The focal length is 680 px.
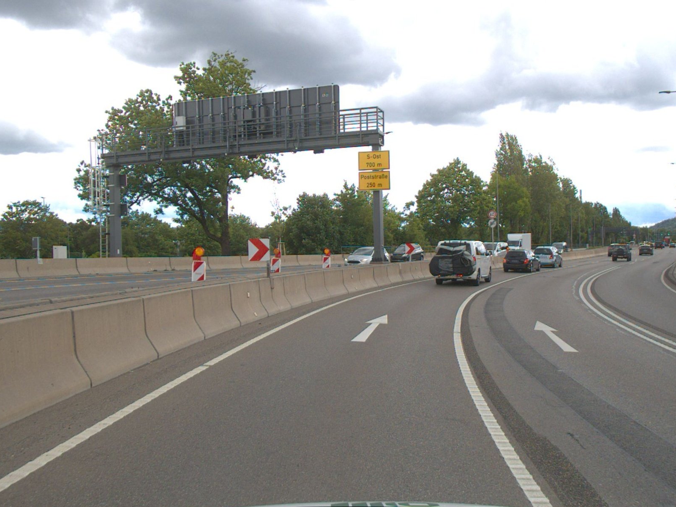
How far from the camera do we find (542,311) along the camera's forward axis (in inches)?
717

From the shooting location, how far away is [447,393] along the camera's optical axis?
25.2 feet

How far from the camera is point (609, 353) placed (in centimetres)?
1092

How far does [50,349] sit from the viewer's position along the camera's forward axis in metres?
6.78

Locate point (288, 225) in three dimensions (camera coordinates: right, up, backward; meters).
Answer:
(-4.95, 2.65, -68.35)

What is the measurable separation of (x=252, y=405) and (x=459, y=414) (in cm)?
204

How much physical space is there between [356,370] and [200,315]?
12.5ft

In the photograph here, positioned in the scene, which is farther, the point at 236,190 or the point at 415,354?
the point at 236,190

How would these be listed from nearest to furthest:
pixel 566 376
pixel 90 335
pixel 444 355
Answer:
pixel 90 335
pixel 566 376
pixel 444 355

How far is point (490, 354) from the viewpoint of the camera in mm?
10562

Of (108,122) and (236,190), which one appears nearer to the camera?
(108,122)

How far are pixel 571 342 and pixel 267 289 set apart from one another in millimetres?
6939

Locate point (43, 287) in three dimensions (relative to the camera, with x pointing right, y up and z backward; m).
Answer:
(-10.16, -1.11, -23.75)

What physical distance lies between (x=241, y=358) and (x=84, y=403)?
3088 millimetres

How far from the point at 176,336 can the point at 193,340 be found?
503mm

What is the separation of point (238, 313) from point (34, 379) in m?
7.11

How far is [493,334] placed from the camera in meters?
13.1

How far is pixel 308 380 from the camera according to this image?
8165 millimetres

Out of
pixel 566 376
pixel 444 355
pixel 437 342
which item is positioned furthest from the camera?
pixel 437 342

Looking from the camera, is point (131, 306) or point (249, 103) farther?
point (249, 103)

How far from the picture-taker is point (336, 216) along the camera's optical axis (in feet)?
211

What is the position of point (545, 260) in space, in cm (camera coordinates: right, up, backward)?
(1544, -47, -5054)

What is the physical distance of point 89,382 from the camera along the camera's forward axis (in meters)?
7.24
